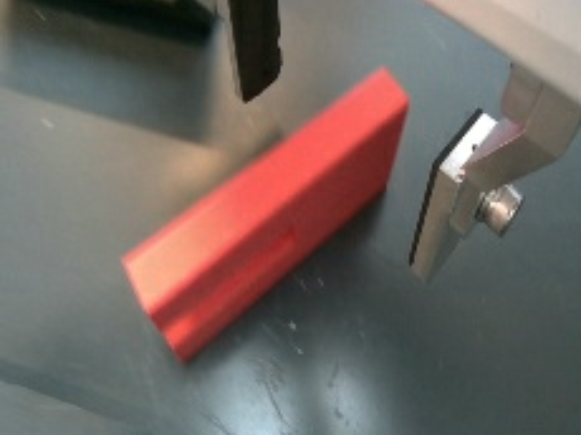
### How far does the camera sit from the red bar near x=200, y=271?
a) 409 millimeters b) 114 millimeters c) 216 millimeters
b

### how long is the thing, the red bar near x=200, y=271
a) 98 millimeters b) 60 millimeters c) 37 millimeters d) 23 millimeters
a

